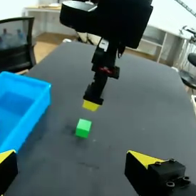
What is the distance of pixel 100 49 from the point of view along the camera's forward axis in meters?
0.168

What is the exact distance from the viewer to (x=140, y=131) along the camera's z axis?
40.8 cm

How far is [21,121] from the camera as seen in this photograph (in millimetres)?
268

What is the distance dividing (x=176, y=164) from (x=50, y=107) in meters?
0.382

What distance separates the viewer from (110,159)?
323mm

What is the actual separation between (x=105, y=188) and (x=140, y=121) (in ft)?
0.752

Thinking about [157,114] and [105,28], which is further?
[157,114]

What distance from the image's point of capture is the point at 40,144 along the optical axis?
1.024 ft

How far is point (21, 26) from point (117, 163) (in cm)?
109.7

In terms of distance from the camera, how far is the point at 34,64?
1.218 meters

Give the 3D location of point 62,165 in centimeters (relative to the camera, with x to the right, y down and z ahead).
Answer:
(-7.0, 14.3, 28.7)

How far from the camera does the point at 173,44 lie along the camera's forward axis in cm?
260.6

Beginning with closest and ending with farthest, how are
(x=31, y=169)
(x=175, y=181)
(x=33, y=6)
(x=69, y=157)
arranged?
(x=175, y=181)
(x=31, y=169)
(x=69, y=157)
(x=33, y=6)

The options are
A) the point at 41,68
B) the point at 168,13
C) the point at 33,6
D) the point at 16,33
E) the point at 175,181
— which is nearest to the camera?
the point at 175,181

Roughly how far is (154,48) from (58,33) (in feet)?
6.892

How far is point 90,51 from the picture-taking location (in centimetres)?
76.9

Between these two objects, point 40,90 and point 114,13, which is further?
point 40,90

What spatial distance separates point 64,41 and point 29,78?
1.757 ft

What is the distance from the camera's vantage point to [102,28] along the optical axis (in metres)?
0.167

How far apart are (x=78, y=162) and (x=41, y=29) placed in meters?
3.254

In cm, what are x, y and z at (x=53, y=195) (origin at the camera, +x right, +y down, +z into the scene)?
(-7.7, 18.5, 23.3)

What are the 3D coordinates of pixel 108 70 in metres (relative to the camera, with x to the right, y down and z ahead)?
(0.013, -0.031, 0.171)
